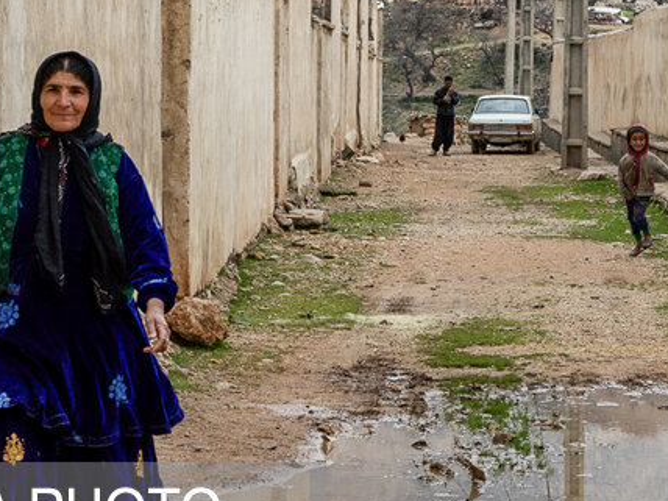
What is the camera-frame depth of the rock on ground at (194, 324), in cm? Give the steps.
Edge pixels: (167, 321), (226, 321)
Real span parallel to the image plane ~ 30.7 cm
Span in the image = 226 - 167 = 59 px
Focal length ~ 1700 px
Distance from the camera = focal length * real span / span in the image = 1700 * 30.7 / 59 = 884.6 cm
